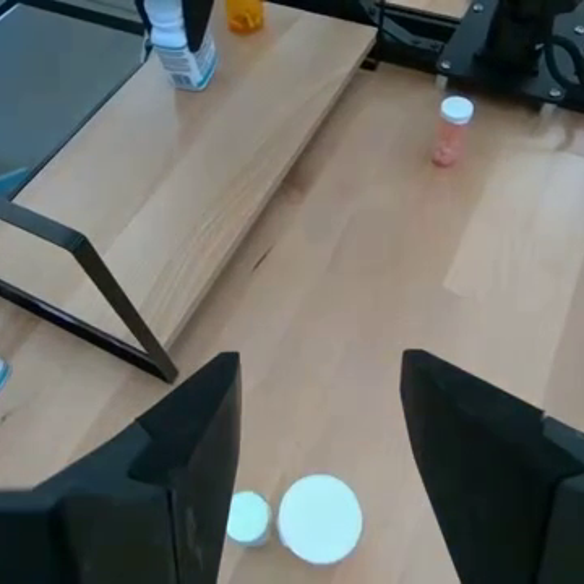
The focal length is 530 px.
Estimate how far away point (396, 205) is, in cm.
47.3
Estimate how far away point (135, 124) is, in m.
0.49
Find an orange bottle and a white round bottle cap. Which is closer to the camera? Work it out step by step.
Orange bottle: at (252, 23), depth ≈ 54.3 cm
White round bottle cap: at (320, 511), depth ≈ 28.3 cm
Comparison: 28.3 < 54.3
Closer: white round bottle cap
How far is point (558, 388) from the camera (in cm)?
37.6
